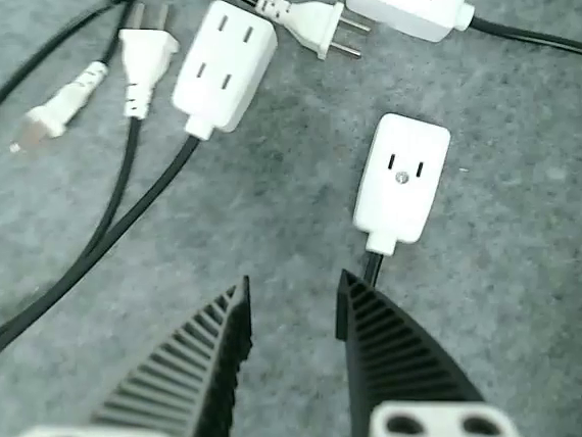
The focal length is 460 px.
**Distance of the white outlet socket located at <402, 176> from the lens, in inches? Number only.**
7.5

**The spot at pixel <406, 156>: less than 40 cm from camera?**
Yep.

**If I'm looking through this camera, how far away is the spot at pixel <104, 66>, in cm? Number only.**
19.8

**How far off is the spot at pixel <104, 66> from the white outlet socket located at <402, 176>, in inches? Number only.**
5.3

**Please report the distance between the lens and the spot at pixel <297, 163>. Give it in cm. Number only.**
19.9

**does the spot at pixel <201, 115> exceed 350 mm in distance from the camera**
Nope.

